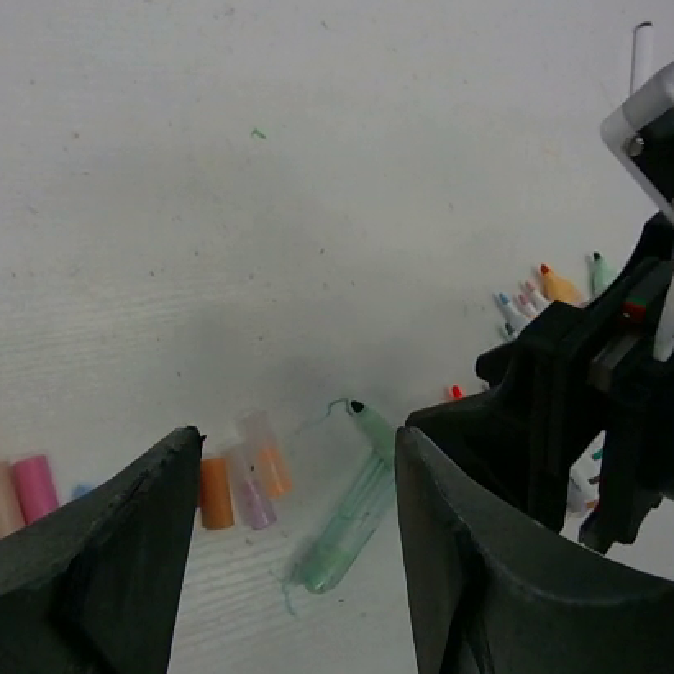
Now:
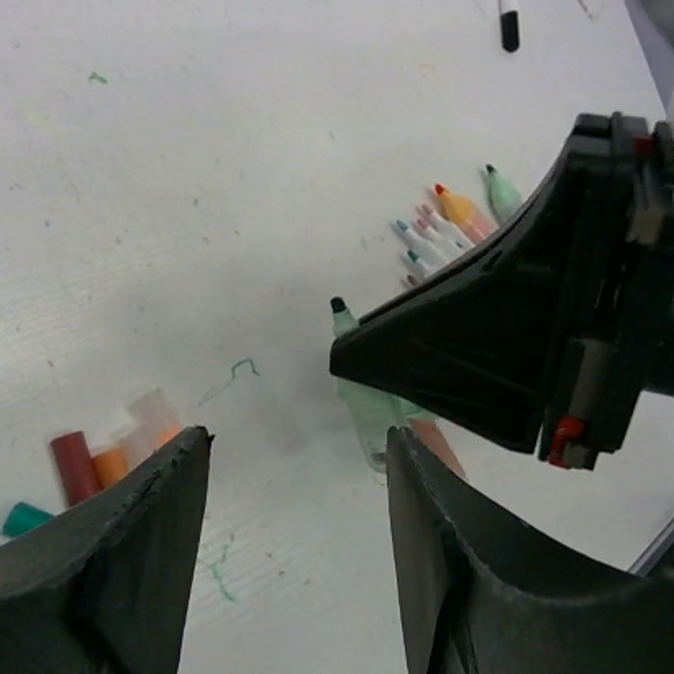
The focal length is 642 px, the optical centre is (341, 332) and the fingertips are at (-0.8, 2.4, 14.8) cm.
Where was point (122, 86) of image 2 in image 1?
[277, 142]
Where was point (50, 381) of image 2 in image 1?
[176, 388]
